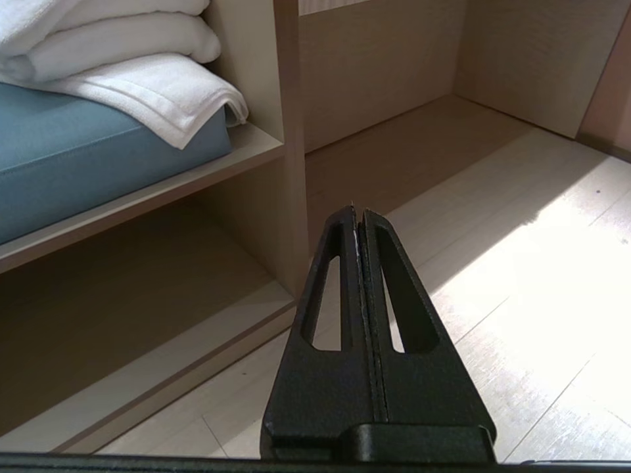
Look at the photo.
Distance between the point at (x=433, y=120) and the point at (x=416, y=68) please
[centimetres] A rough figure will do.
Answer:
20 centimetres
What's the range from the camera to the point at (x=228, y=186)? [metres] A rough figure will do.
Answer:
0.89 metres
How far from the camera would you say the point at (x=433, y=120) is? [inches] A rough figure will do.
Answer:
63 inches
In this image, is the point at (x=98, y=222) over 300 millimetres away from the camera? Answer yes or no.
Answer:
yes
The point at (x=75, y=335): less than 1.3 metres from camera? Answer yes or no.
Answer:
yes
